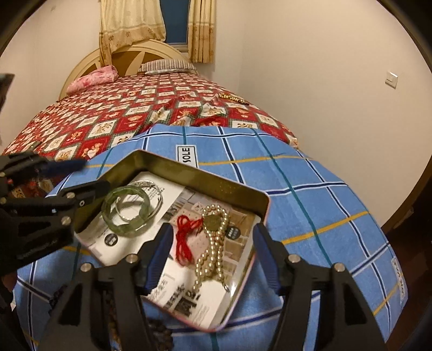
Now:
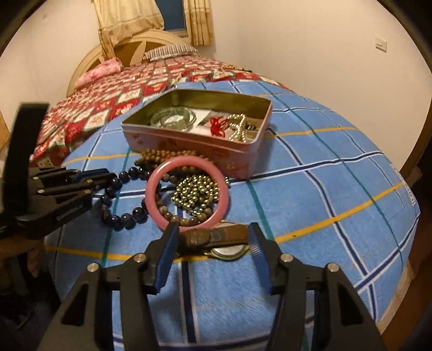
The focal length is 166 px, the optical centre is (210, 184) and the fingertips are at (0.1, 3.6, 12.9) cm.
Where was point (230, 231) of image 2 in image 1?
out of view
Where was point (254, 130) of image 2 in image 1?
[237, 239]
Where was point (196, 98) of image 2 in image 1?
[166, 166]
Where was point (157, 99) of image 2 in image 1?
[117, 163]
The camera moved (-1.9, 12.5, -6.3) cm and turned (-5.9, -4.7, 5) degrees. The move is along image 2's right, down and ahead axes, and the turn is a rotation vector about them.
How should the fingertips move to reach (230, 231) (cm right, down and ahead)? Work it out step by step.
Same point in image 1: out of view, so can't triangulate
Depth ≈ 13.0 cm
Right of the camera = (x - centre x) × depth / focal length = (230 - 210) × 13.0 / 166 = 1.6 cm
Down from the camera = (y - centre y) × depth / focal length = (231 - 184) × 13.0 / 166 = 3.7 cm
Offset = (right, down, depth) - fingertips = (1.6, 3.7, 13.0) - (0.1, 3.6, 12.9) = (1.5, 0.1, 0.1) cm
If I closed now, would that point be between the fingertips? yes
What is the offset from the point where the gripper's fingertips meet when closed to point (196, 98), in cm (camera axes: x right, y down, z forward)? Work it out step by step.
Same point in image 1: (166, 166)
Lens distortion: too large to triangulate
Depth ≈ 29.0 cm
Right of the camera ≈ -2.7 cm
Down from the camera ≈ -16.6 cm
Offset = (right, down, depth) - fingertips = (-2.7, -16.6, 29.0) - (0.1, 3.6, 12.9) = (-2.8, -20.2, 16.1) cm
If I closed now, would that point be between the fingertips? no
